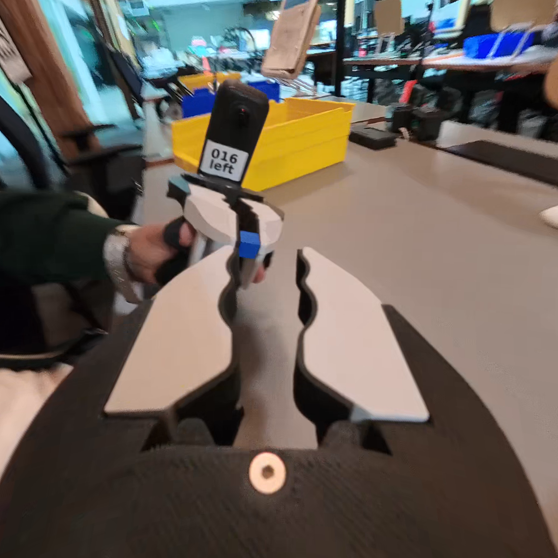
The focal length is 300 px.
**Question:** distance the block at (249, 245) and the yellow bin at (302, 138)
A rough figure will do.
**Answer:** ~42 cm

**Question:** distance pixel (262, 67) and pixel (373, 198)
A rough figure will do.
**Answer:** ~112 cm

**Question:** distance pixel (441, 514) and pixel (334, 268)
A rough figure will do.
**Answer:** ~8 cm

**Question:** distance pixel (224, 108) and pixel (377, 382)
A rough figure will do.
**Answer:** ~25 cm

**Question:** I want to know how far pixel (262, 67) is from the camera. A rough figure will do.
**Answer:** ~124 cm

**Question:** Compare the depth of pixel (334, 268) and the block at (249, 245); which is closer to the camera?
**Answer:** Pixel (334, 268)

